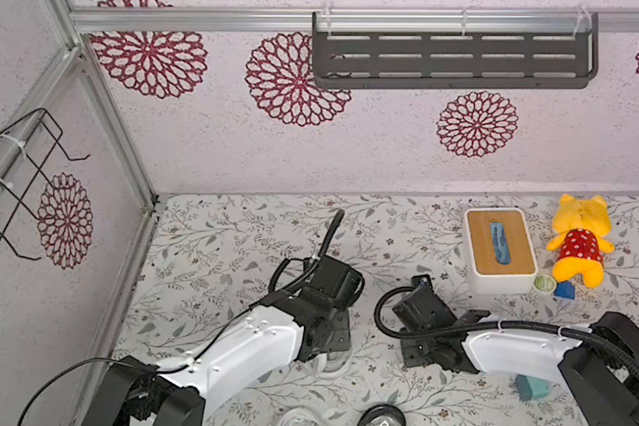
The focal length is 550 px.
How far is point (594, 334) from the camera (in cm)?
57.1
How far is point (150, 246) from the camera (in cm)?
116.9
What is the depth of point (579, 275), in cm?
107.8
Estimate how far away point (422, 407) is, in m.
0.928
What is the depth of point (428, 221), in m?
1.194
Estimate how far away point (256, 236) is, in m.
1.168
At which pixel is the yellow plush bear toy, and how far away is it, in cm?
(580, 244), 106.4 cm
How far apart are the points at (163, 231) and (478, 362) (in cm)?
78.6
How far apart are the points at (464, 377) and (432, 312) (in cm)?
22.6
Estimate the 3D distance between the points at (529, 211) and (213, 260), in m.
0.687
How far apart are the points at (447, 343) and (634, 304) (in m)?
0.520
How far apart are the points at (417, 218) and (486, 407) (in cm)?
44.8
